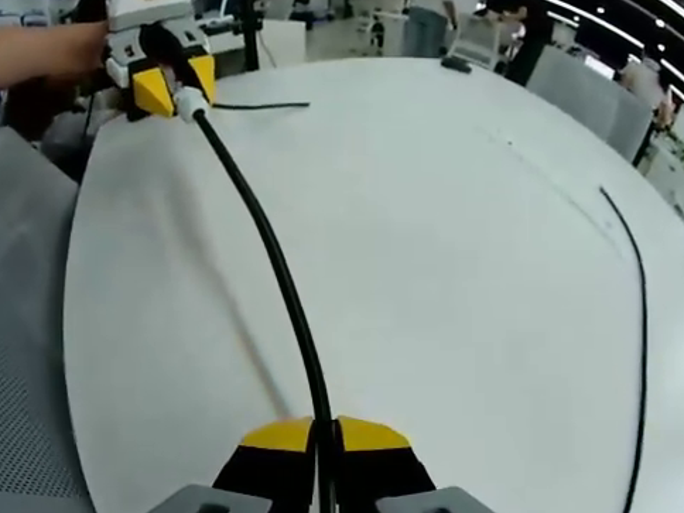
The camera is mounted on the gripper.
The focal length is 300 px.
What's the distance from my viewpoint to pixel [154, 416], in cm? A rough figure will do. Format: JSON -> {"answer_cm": 13}
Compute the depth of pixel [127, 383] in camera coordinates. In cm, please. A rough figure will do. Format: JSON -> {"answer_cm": 14}
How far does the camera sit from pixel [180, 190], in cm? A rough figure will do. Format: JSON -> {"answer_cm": 27}
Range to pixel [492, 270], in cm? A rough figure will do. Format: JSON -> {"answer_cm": 23}
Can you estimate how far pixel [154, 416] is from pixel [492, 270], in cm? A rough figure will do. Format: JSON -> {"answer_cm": 27}
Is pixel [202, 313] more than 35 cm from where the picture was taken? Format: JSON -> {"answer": false}
